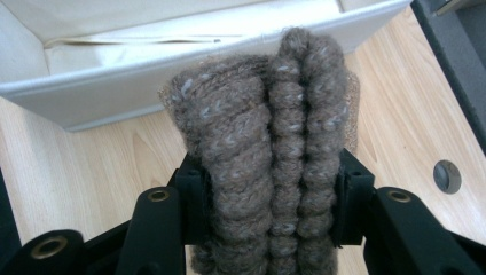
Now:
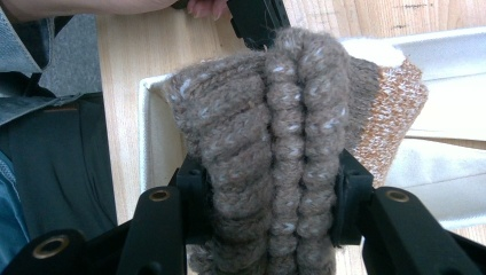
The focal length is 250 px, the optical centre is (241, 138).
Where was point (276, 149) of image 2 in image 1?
moved
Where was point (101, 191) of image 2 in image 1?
out of view
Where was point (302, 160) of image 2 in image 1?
moved
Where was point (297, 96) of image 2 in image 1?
moved
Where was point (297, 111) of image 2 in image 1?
moved
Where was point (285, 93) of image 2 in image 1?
moved
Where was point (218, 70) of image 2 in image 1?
moved
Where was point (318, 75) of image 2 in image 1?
moved
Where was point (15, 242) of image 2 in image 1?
out of view
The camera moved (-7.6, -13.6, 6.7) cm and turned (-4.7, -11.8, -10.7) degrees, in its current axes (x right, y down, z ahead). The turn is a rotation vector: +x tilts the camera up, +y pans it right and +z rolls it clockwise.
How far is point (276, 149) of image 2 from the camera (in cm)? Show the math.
Same point in image 1: it moved, so can't triangulate
Depth by eye ≈ 8.1 cm
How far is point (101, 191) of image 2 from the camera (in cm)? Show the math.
Same point in image 1: out of view, so can't triangulate
Depth by eye ≈ 26.9 cm
